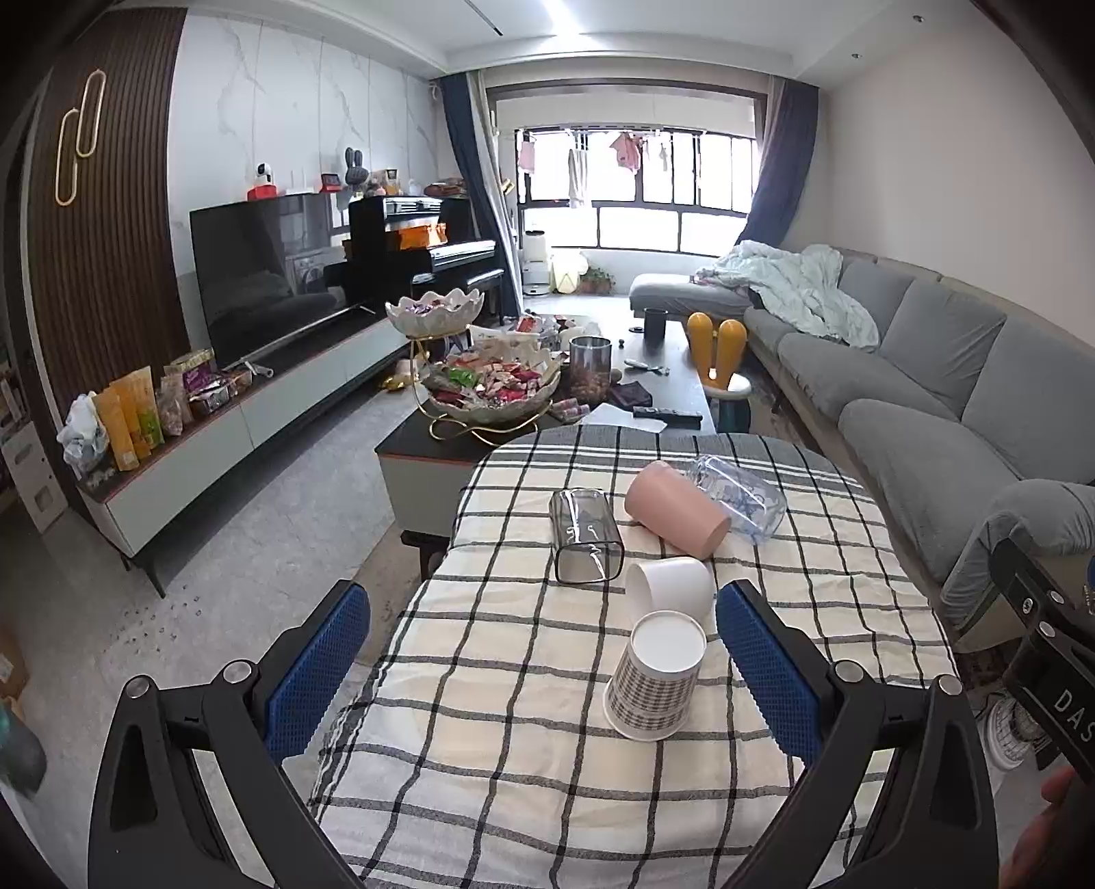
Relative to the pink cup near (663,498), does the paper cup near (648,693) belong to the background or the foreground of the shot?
The foreground.
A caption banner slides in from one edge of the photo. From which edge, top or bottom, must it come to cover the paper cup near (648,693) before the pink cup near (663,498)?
Bottom.
